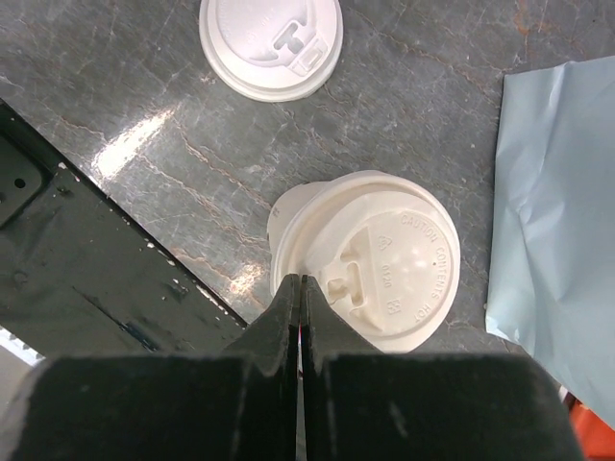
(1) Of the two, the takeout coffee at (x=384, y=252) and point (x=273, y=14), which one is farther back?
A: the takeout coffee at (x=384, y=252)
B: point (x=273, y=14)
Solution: B
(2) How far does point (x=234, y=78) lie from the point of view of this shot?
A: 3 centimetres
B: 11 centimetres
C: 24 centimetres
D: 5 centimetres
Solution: C
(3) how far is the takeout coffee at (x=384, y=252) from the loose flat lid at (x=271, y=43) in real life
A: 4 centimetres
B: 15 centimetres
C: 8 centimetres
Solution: B
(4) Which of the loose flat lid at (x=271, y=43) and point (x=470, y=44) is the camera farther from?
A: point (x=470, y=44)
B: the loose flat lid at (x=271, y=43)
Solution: A
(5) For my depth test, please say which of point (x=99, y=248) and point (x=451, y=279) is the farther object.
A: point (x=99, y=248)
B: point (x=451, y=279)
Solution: A
